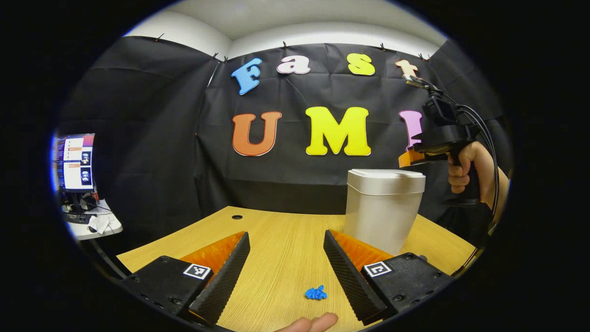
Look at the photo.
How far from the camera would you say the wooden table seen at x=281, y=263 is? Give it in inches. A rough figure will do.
Its depth is about 13 in.
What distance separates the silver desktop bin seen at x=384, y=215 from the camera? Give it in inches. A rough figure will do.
The silver desktop bin seen at x=384, y=215 sits about 11 in away.
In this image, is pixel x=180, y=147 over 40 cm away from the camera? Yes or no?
yes
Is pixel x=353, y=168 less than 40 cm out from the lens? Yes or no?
no
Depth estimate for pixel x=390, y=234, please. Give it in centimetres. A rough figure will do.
Roughly 29 cm.
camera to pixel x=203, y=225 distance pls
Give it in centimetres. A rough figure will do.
Maybe 51 cm.
